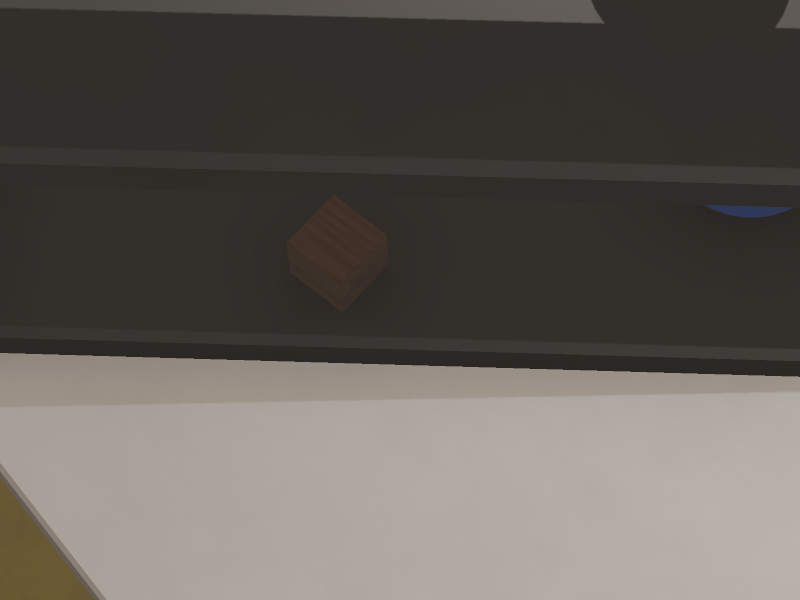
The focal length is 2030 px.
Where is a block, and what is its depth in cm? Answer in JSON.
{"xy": [337, 253], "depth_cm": 81.3}
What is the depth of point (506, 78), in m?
0.708
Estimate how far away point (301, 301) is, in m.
0.836
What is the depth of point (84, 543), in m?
0.809
